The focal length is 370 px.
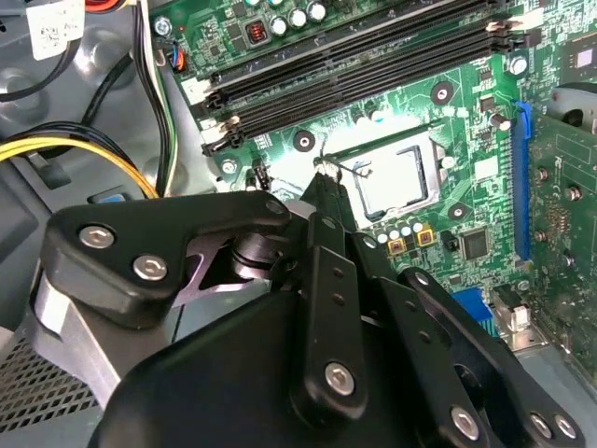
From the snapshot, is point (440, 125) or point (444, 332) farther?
point (440, 125)

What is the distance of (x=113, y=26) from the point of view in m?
0.175

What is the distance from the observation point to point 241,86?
0.175 meters

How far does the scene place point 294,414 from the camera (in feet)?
0.202

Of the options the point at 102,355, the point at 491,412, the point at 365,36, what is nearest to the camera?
the point at 102,355

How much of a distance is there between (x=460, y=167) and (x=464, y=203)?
0.025 meters

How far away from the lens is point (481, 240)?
0.239m

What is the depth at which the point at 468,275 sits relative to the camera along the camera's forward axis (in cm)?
25.7

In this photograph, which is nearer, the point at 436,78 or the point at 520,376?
the point at 520,376

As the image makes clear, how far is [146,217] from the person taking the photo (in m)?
0.084

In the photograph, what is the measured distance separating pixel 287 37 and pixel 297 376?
15.4 centimetres

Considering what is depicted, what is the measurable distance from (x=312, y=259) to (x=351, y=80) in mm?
118

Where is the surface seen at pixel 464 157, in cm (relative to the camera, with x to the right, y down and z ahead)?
(9.5, -3.7, 21.1)

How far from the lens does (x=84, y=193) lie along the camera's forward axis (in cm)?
21.8

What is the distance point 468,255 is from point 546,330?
2.91 inches

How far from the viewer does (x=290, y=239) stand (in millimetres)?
114

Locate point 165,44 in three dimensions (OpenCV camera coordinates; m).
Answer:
(-0.058, -0.079, 0.162)

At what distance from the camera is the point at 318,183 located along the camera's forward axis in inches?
6.13

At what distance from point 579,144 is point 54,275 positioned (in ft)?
0.638

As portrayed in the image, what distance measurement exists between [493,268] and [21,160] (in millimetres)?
303

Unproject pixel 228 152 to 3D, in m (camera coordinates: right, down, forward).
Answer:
(-0.038, -0.038, 0.201)

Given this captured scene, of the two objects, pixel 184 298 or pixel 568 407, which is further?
pixel 568 407

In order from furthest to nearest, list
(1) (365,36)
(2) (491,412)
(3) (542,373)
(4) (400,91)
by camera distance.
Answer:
(3) (542,373)
(4) (400,91)
(1) (365,36)
(2) (491,412)
